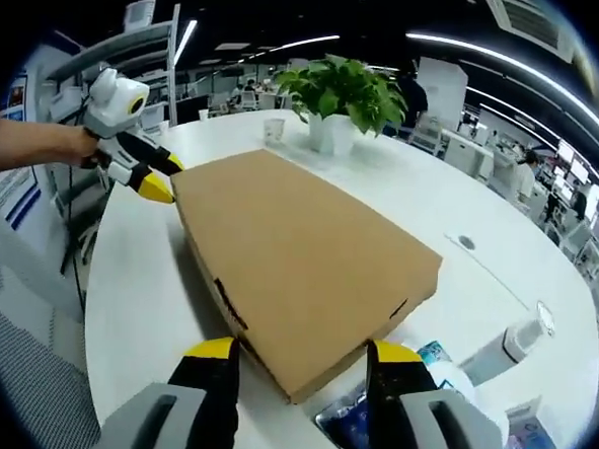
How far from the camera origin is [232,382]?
71mm

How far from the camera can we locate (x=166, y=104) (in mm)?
1636

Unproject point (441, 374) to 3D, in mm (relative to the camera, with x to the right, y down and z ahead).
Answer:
(97, 100, 95)

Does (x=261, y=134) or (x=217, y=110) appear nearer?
(x=261, y=134)

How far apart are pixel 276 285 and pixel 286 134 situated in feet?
2.62

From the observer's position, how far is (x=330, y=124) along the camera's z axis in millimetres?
543

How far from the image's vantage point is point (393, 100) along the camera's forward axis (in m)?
0.47

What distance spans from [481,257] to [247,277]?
0.40 m

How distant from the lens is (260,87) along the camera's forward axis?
5.21 meters

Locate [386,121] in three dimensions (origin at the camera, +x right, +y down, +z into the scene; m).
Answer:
(0.238, -0.292, 0.511)

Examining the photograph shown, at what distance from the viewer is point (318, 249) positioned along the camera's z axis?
14.0 centimetres

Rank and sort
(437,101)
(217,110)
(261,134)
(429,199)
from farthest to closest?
(217,110) → (437,101) → (261,134) → (429,199)

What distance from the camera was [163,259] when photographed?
24.8 cm

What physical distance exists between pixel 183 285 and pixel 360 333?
21.0 centimetres

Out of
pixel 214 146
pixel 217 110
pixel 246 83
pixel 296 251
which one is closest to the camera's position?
pixel 296 251

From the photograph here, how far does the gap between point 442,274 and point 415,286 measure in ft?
0.64

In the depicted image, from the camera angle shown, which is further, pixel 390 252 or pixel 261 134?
pixel 261 134

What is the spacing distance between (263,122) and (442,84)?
5.12m

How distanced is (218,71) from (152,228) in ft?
22.22

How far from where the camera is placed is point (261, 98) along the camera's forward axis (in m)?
5.01

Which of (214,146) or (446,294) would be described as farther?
(214,146)

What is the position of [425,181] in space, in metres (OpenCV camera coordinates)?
(0.357, -0.128, 0.530)

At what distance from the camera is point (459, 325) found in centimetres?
18.4
